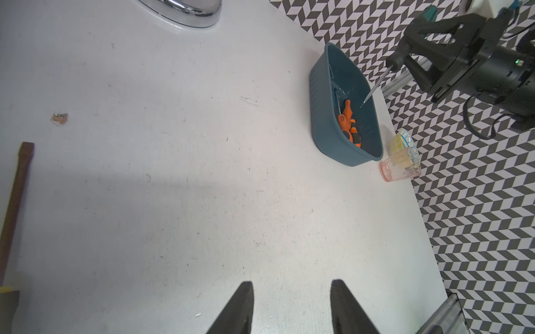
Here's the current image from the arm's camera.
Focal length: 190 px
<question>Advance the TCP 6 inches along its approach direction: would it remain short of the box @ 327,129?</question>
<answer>yes</answer>
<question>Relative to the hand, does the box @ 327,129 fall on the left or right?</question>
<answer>Right, judging by the image.</answer>
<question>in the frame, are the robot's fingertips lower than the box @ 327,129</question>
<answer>Yes.</answer>
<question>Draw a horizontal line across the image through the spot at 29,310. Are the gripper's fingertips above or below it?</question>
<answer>The gripper's fingertips appear above the spot at 29,310 in the image.</answer>
